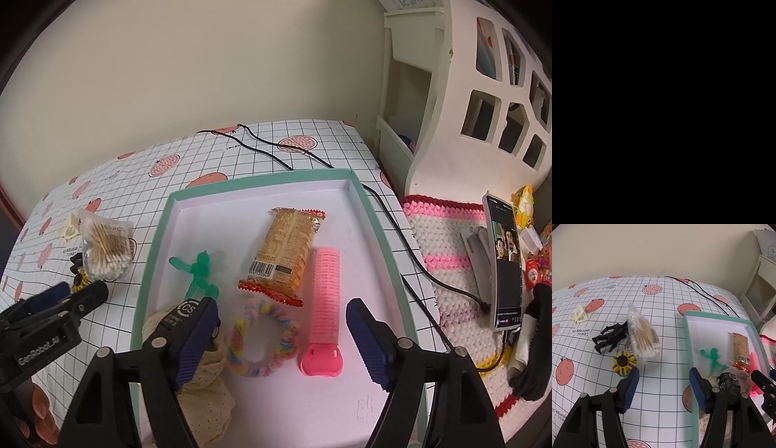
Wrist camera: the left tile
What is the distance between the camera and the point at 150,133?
1.398ft

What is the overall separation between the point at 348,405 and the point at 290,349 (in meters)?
0.069

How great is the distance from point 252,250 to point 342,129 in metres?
0.324

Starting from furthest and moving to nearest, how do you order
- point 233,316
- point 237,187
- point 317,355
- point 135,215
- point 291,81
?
1. point 291,81
2. point 135,215
3. point 237,187
4. point 233,316
5. point 317,355

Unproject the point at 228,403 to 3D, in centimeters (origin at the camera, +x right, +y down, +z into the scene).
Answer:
(-3.8, 12.0, 12.3)

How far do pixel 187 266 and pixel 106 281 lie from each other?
5.34 inches

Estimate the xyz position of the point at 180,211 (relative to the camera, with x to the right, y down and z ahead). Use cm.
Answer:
(-13.2, -4.2, 25.6)

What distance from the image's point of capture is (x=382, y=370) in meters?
0.063

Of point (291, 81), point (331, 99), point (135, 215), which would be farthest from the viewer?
point (331, 99)

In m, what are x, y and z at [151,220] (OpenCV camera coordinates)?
(-0.181, -0.032, 0.261)

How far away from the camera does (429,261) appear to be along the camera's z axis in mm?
197

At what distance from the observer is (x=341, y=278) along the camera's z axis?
0.186 meters

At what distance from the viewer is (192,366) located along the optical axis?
71mm

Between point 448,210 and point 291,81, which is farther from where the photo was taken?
point 291,81

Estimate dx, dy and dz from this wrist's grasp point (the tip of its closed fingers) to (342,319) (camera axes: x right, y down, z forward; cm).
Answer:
(5.2, 2.7, 3.6)

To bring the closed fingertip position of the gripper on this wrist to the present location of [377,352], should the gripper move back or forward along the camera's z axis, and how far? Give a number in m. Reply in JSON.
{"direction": "back", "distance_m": 0.060}

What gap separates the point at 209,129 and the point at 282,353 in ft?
1.508

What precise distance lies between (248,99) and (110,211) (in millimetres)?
369

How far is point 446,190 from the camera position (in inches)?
8.81

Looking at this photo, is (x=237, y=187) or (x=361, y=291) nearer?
(x=361, y=291)

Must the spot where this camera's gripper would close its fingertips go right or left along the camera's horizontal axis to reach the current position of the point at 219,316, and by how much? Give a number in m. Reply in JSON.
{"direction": "left", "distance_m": 0.055}

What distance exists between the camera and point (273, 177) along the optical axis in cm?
23.9

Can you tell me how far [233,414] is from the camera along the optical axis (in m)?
0.125

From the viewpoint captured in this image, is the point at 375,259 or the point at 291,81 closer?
the point at 375,259

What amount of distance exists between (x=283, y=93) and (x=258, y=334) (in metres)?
0.463

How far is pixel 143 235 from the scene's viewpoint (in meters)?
0.245

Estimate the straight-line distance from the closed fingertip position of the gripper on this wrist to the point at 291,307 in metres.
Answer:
0.044
